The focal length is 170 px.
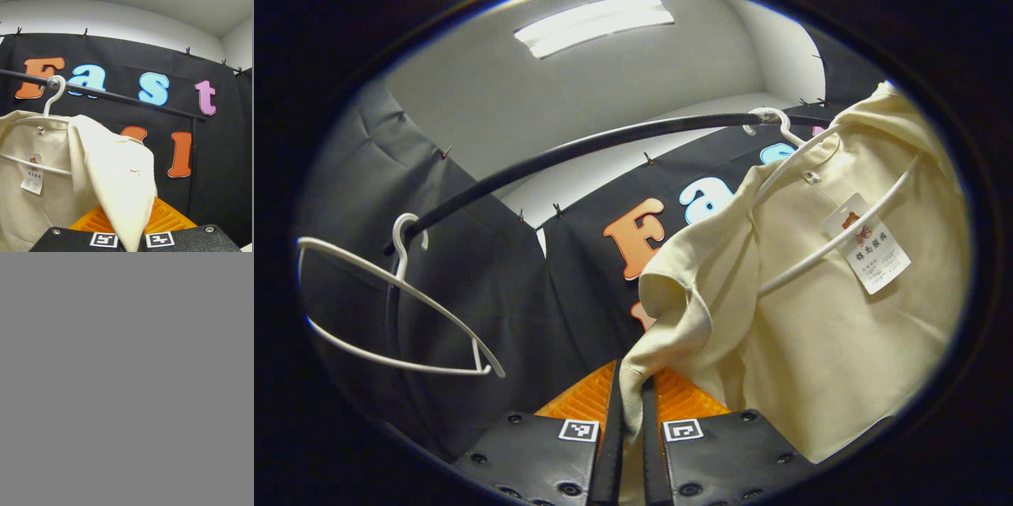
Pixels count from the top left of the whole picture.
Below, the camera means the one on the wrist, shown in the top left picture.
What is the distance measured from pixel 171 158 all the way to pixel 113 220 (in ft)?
2.876

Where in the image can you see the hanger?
(53, 97)

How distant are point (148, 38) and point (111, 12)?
604 millimetres

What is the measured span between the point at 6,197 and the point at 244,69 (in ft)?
6.698

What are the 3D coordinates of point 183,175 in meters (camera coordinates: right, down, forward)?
(0.340, 0.340, 0.886)

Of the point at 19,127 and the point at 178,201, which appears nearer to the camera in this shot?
the point at 19,127

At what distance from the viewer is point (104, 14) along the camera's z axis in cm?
144.0

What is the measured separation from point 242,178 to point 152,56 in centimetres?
128.3

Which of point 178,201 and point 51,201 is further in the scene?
point 178,201

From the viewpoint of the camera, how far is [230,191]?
0.928m

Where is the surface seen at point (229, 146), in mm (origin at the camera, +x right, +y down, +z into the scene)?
(758, 183, 1002)

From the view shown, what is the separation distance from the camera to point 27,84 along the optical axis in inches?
33.16

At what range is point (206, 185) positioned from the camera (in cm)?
91.5

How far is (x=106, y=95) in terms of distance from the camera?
0.359 metres

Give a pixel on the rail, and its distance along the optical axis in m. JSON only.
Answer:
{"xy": [109, 94], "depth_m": 0.360}

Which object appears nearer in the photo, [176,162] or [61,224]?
[61,224]

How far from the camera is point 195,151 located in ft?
1.557

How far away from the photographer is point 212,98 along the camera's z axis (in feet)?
3.507

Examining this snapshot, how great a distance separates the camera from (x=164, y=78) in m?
1.036
